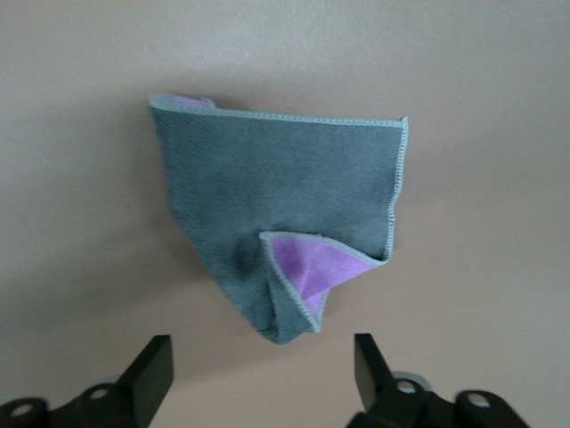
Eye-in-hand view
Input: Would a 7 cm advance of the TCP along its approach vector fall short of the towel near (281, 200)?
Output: Yes.
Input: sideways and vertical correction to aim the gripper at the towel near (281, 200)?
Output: Right by 0.8 cm and up by 5.9 cm.
